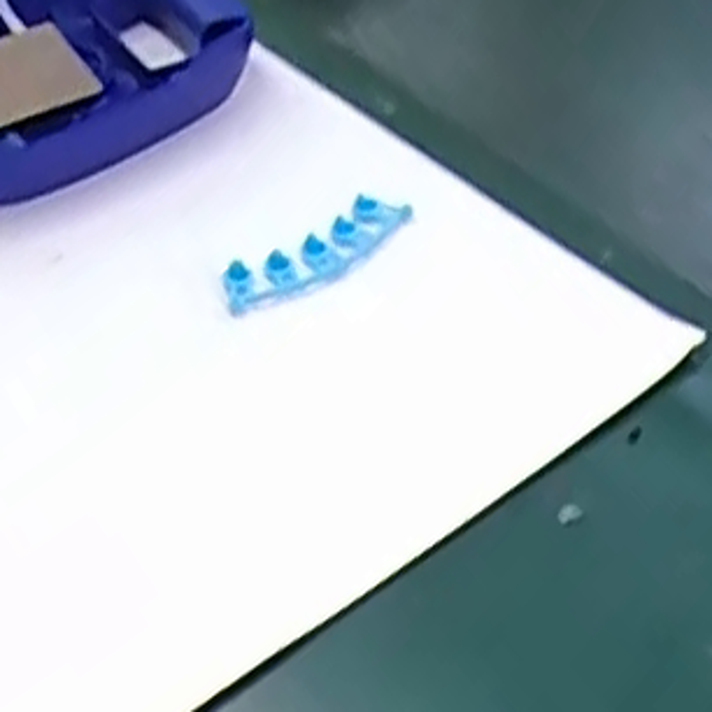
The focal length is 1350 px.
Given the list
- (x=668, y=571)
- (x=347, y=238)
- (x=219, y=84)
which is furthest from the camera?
(x=219, y=84)

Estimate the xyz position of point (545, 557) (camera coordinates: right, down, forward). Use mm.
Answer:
(66, 70, 467)

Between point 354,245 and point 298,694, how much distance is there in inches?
8.94

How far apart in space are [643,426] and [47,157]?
31.5 centimetres

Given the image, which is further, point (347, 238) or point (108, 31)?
point (108, 31)

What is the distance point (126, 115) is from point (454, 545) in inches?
12.13

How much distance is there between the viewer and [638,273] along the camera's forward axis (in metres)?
0.58

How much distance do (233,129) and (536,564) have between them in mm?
320

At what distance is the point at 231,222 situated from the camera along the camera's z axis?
73.0cm

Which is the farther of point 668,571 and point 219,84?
point 219,84

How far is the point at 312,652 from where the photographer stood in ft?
1.49

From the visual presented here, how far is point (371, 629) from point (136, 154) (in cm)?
31.4

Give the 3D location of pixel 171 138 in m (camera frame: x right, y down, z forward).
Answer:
(-0.092, -0.109, 0.680)

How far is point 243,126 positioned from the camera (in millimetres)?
691

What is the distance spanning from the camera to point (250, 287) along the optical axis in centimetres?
58.3

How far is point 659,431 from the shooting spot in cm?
51.1

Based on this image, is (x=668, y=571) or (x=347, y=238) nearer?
(x=668, y=571)

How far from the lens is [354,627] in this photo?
45.6 cm

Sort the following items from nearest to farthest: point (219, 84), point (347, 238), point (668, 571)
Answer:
point (668, 571)
point (347, 238)
point (219, 84)

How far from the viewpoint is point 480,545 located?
1.549 ft

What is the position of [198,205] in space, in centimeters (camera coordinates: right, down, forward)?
(-8.2, -7.9, 71.2)

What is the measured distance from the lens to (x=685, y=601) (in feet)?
1.47

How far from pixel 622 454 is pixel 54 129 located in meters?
0.32
